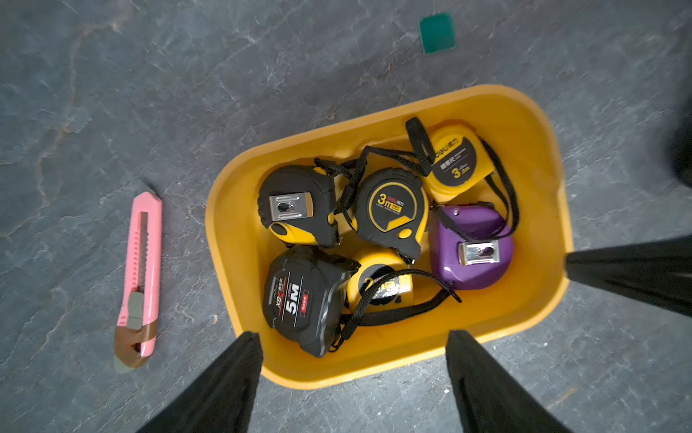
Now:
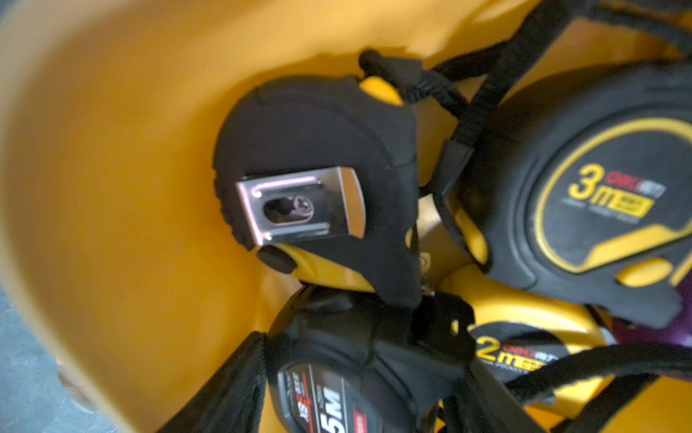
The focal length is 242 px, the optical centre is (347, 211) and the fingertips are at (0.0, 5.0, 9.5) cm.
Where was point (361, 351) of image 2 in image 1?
[310, 264]
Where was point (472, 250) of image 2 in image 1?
[353, 226]
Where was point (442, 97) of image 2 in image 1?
[344, 173]
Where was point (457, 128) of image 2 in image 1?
[349, 182]
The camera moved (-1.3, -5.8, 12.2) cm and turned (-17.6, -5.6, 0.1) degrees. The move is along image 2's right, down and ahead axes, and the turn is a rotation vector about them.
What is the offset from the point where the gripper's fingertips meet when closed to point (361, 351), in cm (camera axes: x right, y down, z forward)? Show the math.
Match in image 1: (310, 264)
Lens distortion: small
With the camera's turn undone = (310, 264) rotated by (17.6, 5.6, -0.1) degrees = (335, 189)
Disparity in y = 189 - 351 = -162 px
Pixels from centre = 189 - 211 = -22 px
Depth = (focal length * move down - pixels from centre * move ahead) / disparity = (242 * (-5.8) - (-22) * 12.2) / (-162) = (-1403.6 - (-268.4)) / (-162) = -1135.2 / (-162) = 7.0 cm
Right of the camera: about 0.4 cm
Down from the camera: about 3.8 cm
Offset = (right, down, depth) - fingertips = (0.4, 3.8, 7.0) - (0.0, 5.0, 9.5) = (0.4, -1.2, -2.5) cm
Would closing now pinch that exact spot? no
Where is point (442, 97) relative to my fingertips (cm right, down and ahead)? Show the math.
Match in image 1: (344, 173)
Lens distortion: small
With the camera's turn undone = (344, 173) rotated by (17.6, 5.6, -0.1) degrees = (369, 90)
Disparity in x = 369 - 442 = -73 px
Pixels from centre = 369 - 347 = 22 px
Depth = (focal length * move right - pixels from centre * move ahead) / disparity = (242 * (-1.3) - 22 * 12.2) / (-73) = (-314.6 - 268.4) / (-73) = -583 / (-73) = 8.0 cm
Right of the camera: about 3.1 cm
Down from the camera: about -3.5 cm
Offset = (right, down, depth) - fingertips = (3.1, -3.5, 8.0) - (0.0, 5.0, 9.5) = (3.1, -8.5, -1.5) cm
Would closing now pinch that exact spot? no
